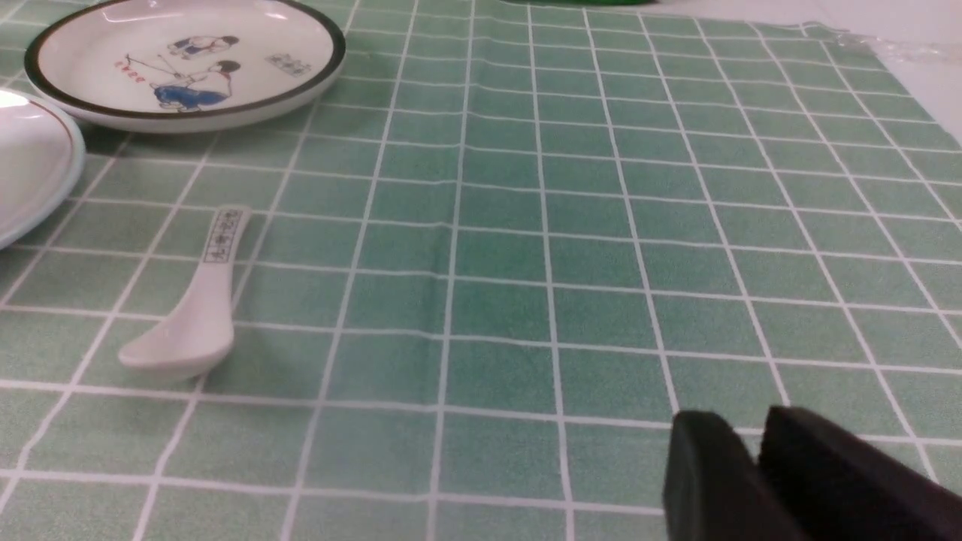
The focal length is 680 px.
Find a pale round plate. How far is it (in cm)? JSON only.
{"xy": [155, 66], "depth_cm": 45.3}
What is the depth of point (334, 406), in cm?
27.2
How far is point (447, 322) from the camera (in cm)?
31.2
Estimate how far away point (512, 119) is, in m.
0.452
